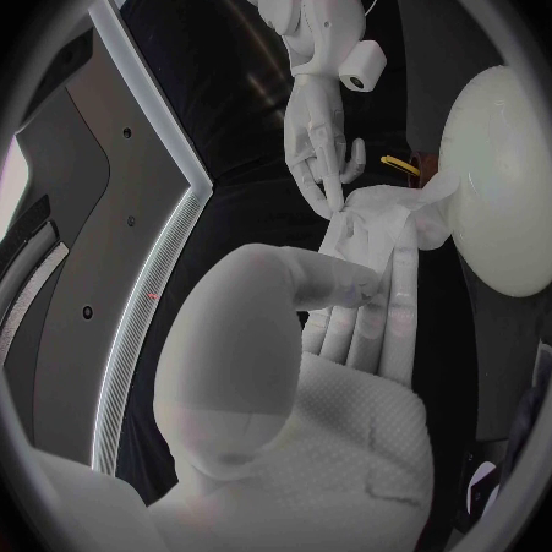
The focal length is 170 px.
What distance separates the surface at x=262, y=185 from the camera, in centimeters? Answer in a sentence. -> Judging by eye, the surface at x=262, y=185 is 114.0 cm from the camera.
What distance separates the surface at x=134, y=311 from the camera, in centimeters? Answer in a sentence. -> In camera coordinates, the surface at x=134, y=311 has a depth of 101.8 cm.
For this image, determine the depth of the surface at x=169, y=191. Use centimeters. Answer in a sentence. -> From the lens, the surface at x=169, y=191 is about 115.2 cm away.
